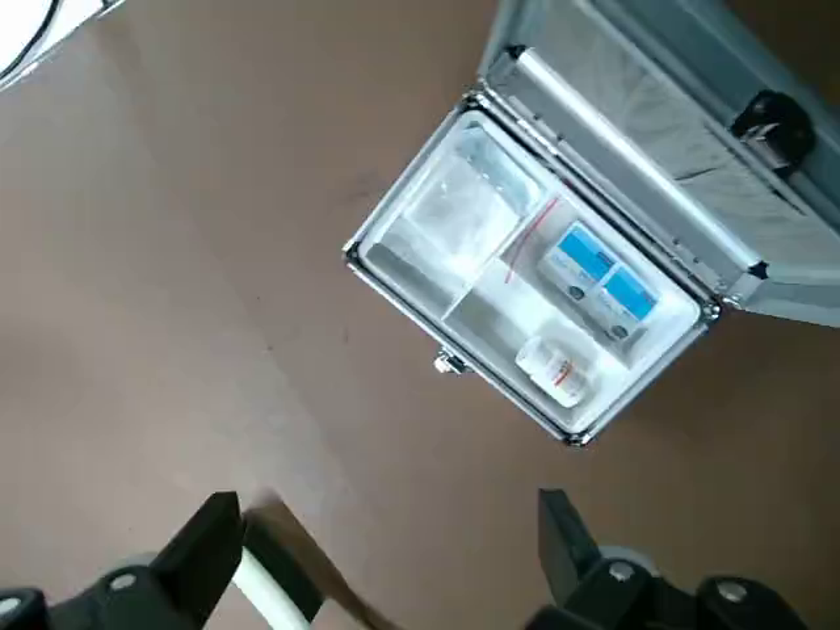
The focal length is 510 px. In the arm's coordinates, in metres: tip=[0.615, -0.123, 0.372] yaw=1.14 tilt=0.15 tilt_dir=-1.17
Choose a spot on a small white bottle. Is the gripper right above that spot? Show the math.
Small white bottle: at (553, 370)
Going straight down, the gripper lands at: (445, 311)
Offset right in the picture ≈ 0.088 m
Offset up in the picture ≈ -0.047 m
Picture right, in the arm's axes = (cos(yaw), sin(yaw)) = (cos(1.14), sin(1.14)) = (0.418, 0.909)
Picture up, in the arm's axes = (-sin(yaw), cos(yaw)) = (-0.909, 0.418)
Move = offset right * picture right + offset up * picture up = 0.088 * (0.418, 0.909) + (-0.047) * (-0.909, 0.418) = (0.080, 0.060) m
New position = tip + move = (0.615, -0.123) + (0.080, 0.060) = (0.695, -0.063) m
Length of the move = sqrt(0.080^2 + 0.060^2) = 0.100 m
Lined up (within 0.02 m)? 0.100 >= 0.02, so no
